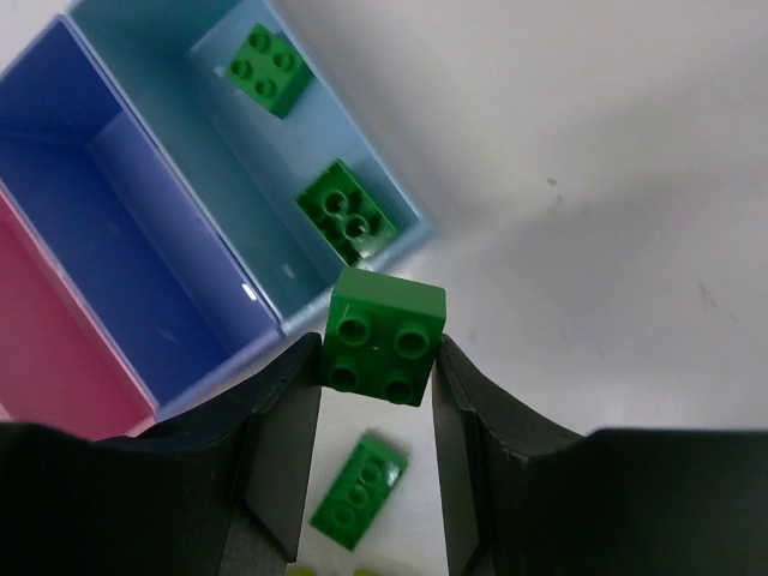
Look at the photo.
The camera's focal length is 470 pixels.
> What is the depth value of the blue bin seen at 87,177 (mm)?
Estimated at 262 mm.
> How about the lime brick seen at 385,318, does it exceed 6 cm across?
No.
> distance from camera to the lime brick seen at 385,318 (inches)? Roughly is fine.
It's roughly 5 in from the lens.
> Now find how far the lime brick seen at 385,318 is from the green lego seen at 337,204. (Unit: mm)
Best guess: 126 mm.
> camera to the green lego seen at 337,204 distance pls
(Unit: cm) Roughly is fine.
24 cm.
